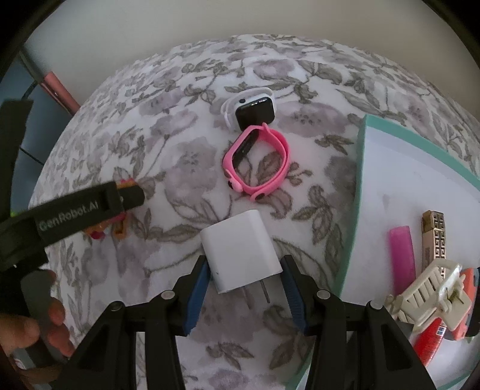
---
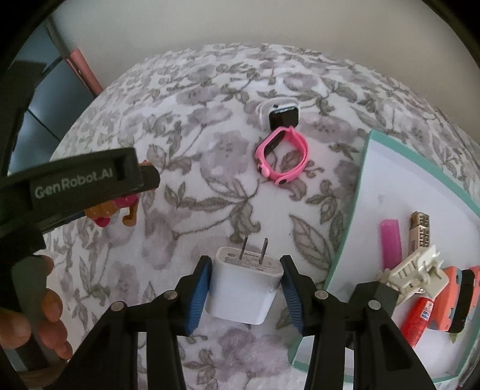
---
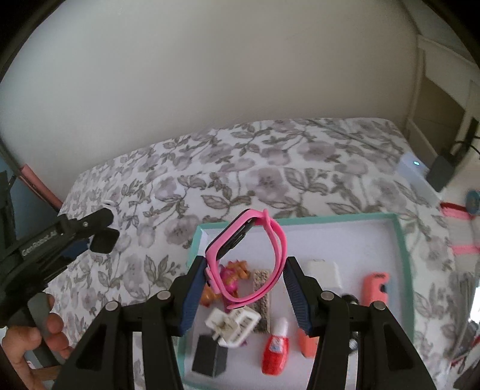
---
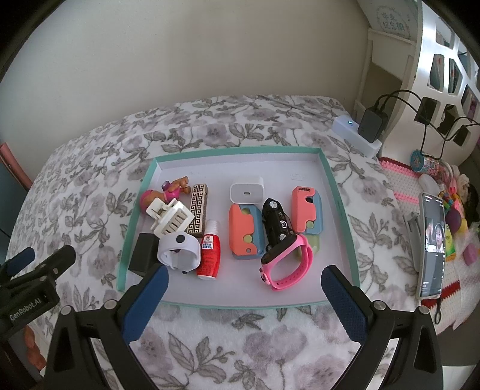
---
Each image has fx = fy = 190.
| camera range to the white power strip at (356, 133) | 298 mm. |
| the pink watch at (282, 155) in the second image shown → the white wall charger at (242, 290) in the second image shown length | 139 mm. |
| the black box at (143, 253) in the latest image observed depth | 186 mm. |
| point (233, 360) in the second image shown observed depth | 120 mm. |
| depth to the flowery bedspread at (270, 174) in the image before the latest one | 299 mm. |
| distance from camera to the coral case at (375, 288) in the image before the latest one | 160 mm. |
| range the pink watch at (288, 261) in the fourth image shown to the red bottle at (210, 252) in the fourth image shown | 92 mm. |
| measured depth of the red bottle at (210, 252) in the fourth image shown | 203 mm. |
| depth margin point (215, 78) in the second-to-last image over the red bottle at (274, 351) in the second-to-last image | 201 mm. |
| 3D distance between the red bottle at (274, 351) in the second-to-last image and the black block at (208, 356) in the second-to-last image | 71 mm. |
